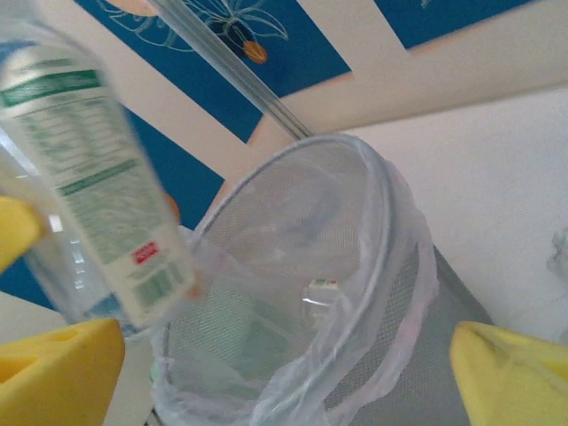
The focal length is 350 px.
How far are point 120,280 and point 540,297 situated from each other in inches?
16.62

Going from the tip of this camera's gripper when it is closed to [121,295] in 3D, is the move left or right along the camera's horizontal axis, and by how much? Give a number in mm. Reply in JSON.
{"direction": "left", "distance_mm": 71}

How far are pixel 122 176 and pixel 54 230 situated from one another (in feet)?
0.117

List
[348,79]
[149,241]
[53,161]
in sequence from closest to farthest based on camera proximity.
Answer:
[53,161] < [149,241] < [348,79]

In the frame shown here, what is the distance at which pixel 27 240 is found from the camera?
14.6cm

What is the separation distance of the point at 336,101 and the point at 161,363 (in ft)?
2.202

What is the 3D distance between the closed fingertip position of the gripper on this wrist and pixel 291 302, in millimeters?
350

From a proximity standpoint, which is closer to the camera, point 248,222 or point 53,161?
point 53,161

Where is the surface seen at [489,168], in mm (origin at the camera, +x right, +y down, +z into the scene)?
(303, -66, 507)

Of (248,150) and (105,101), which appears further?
(248,150)

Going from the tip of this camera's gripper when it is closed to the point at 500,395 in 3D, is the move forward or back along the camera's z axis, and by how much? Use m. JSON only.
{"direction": "back", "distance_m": 0.019}

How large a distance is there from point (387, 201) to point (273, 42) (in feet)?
2.026

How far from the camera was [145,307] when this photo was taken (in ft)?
0.512

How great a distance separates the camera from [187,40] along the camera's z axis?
781mm

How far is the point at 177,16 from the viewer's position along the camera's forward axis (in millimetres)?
746

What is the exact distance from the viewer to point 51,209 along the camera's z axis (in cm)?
14.1

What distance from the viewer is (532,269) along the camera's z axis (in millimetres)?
396

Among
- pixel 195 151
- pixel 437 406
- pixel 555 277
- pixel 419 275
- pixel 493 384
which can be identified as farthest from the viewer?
pixel 195 151

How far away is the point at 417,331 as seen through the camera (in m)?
0.216

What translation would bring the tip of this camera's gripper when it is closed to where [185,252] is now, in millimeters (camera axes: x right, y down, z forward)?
(-50, -14, 81)

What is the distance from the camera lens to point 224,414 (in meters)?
0.233

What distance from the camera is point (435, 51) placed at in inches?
22.41

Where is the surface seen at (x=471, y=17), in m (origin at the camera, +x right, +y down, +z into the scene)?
(0.270, -0.280, 0.493)

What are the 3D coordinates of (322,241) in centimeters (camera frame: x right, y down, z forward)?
(5.0, 3.6, 43.7)

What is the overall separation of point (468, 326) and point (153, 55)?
81.6 cm

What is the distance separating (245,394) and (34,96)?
0.891 feet

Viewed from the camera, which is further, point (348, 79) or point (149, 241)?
point (348, 79)
